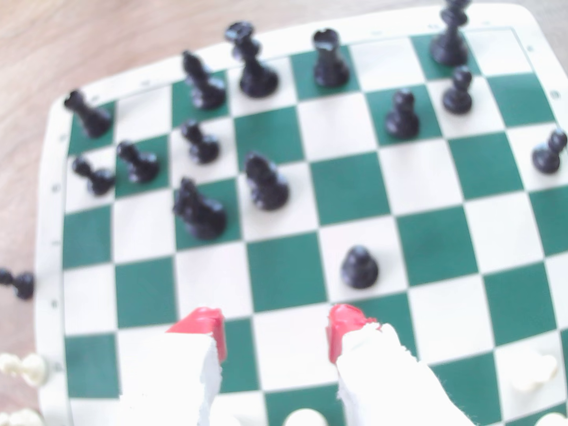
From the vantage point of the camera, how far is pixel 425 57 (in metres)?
0.265

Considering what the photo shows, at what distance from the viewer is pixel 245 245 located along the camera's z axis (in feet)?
0.792

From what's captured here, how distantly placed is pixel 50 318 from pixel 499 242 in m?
0.246

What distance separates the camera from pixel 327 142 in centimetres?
25.4

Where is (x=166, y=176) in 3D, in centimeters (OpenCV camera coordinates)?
(-6.5, -2.0, 26.4)

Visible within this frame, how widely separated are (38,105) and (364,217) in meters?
0.246

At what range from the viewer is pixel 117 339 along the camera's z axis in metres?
0.234

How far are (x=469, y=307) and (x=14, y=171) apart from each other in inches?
11.66

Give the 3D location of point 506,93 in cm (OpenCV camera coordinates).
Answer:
(12.8, -7.0, 24.7)

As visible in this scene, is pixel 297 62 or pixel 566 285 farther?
pixel 297 62

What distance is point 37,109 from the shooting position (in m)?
0.308

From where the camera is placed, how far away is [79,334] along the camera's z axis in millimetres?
238

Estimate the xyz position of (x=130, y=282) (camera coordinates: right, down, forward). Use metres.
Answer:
(-0.081, 0.036, 0.244)

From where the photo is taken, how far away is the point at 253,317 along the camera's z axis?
8.94 inches

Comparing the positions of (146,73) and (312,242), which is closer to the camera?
(312,242)

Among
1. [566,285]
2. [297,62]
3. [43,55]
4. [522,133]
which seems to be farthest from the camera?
[43,55]

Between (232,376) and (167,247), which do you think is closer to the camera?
(232,376)

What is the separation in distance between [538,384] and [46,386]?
258mm

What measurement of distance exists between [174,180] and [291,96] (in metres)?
0.081

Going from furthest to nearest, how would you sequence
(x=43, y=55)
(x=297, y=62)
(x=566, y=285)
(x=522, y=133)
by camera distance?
(x=43, y=55) → (x=297, y=62) → (x=522, y=133) → (x=566, y=285)

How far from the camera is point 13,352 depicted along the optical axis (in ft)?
0.793

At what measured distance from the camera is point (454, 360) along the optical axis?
20.3cm
